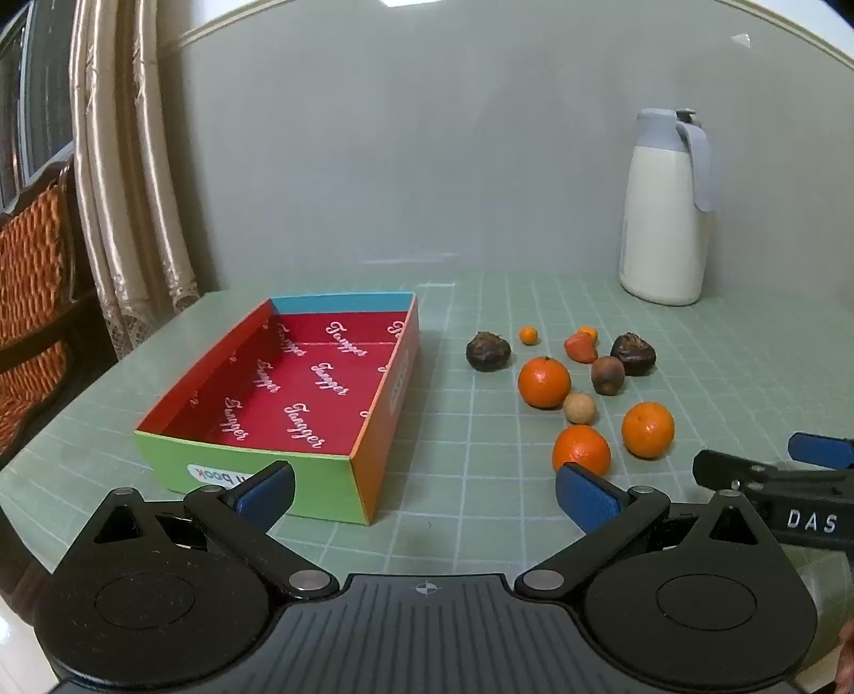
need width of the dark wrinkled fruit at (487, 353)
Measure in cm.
around 4.1 centimetres

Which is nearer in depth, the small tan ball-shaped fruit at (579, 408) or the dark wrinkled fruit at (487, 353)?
the small tan ball-shaped fruit

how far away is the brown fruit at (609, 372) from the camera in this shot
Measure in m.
around 0.304 metres

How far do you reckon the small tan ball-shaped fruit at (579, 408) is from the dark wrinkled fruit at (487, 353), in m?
around 0.107 metres

